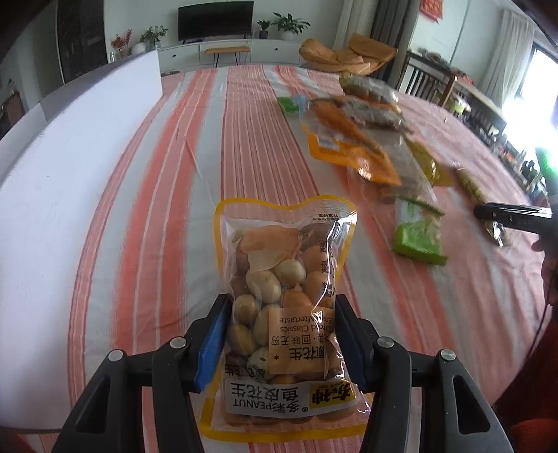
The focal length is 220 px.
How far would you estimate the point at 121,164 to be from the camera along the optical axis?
20.5cm

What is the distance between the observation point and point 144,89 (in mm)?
246

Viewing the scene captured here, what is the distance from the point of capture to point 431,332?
127mm

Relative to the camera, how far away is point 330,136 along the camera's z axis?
0.201 meters

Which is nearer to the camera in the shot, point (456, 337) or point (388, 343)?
point (388, 343)

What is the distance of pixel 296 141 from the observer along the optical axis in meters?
0.252

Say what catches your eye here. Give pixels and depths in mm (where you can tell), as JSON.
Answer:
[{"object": "striped tablecloth", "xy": [191, 166], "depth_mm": 207}, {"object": "clear peanut packet", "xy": [283, 283]}, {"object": "green packet", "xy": [418, 236], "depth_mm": 162}]

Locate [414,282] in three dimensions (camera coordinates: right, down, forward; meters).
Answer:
(0.109, 0.043, 0.153)

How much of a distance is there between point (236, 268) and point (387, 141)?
22.2cm

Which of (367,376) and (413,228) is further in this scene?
(413,228)

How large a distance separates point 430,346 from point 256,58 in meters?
2.854

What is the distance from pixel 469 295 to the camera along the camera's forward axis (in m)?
0.148

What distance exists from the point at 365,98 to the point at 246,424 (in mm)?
433

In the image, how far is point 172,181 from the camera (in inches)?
7.58

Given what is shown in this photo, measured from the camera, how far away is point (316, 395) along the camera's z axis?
7.6cm

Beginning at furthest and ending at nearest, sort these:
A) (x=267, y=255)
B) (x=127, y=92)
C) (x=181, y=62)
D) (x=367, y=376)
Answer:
(x=181, y=62) > (x=127, y=92) > (x=267, y=255) > (x=367, y=376)

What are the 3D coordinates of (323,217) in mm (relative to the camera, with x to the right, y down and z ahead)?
(25, -5, 123)

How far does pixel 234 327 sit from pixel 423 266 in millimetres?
162
